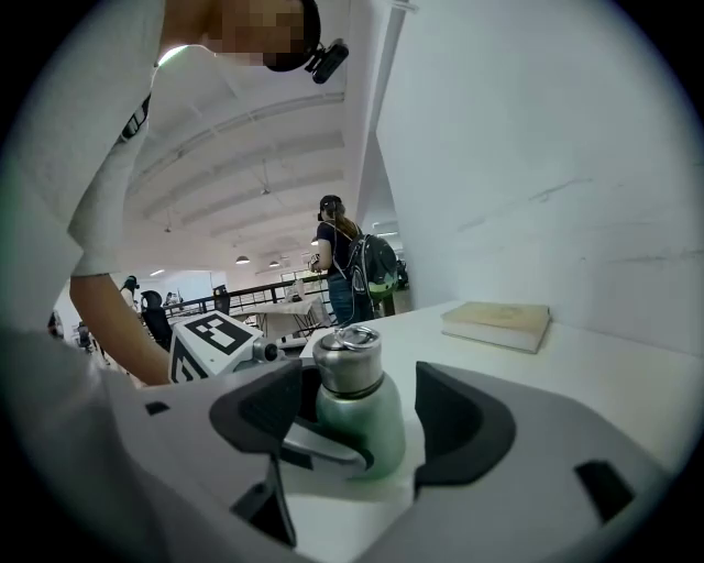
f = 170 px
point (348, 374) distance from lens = 0.105 meters
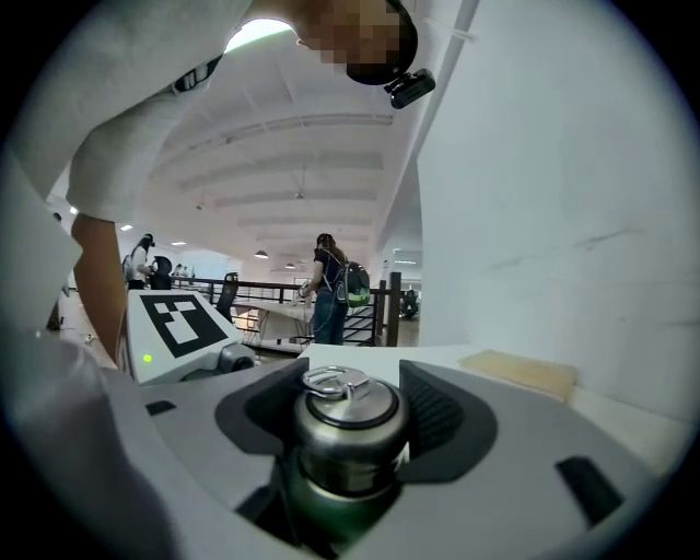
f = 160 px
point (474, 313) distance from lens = 0.569 meters
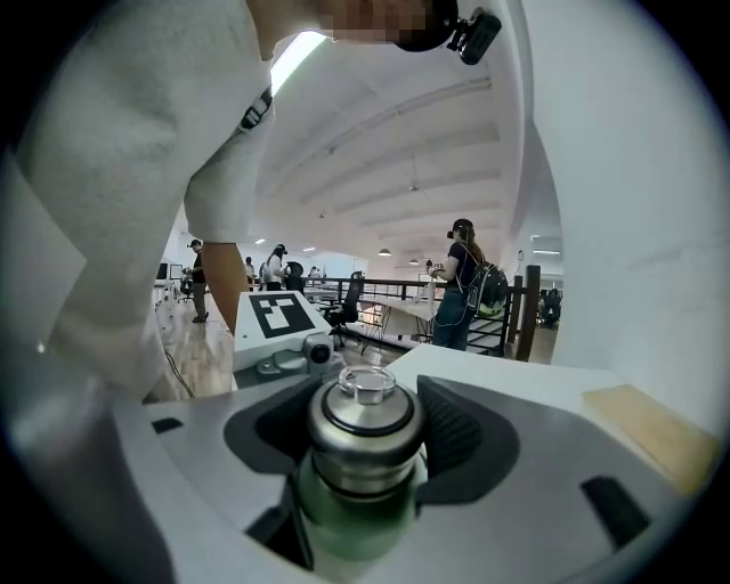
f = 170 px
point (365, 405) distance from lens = 0.077 meters
